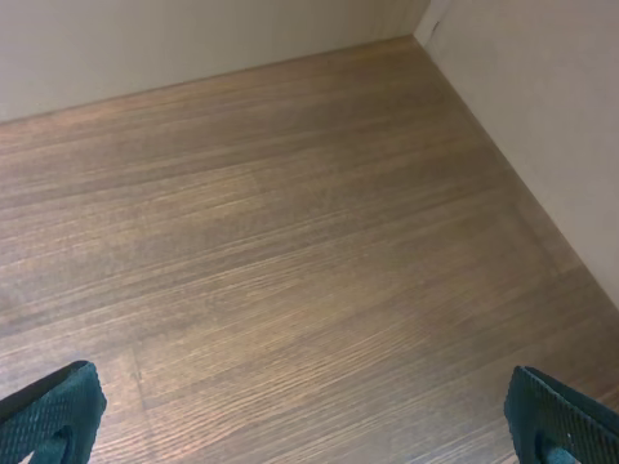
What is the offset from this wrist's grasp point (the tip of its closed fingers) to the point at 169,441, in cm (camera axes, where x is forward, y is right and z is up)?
(24.6, -11.3, -13.8)

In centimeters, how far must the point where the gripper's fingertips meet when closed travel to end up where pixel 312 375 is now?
30.3

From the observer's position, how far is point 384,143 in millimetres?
519

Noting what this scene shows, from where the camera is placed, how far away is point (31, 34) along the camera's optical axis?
0.38 meters

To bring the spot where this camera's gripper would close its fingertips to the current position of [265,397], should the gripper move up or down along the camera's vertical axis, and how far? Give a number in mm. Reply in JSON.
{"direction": "down", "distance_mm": 111}

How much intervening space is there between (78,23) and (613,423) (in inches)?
18.73

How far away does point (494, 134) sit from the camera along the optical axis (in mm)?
550

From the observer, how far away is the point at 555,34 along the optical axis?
43.9cm

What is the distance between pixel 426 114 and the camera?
0.55 m

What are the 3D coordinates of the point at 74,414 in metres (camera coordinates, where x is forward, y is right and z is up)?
(0.083, -0.048, -0.037)

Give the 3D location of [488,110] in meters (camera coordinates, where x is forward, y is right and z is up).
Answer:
(0.546, 0.233, 0.159)

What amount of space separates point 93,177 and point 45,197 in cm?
4.9

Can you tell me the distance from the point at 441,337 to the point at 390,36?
0.43 metres

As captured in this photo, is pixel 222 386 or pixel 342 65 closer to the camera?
pixel 222 386

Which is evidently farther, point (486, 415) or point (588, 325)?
point (588, 325)

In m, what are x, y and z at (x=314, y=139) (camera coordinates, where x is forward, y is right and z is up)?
(0.503, 0.005, 0.111)

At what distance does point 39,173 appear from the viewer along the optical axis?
16.77 inches

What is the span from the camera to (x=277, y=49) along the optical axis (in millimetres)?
531

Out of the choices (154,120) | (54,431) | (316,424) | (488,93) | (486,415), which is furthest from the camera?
(488,93)

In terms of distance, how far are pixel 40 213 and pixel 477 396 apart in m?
0.46

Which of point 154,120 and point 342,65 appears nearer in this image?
point 154,120

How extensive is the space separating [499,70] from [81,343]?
546 millimetres

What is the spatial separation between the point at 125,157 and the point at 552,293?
49.1cm

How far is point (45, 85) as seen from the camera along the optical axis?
0.43m

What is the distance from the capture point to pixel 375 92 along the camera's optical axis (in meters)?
0.56

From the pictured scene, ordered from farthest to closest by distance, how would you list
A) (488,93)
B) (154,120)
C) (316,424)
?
(488,93) > (154,120) > (316,424)

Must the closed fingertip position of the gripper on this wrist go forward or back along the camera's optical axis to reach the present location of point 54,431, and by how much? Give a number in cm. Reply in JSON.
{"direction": "back", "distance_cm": 1.7}
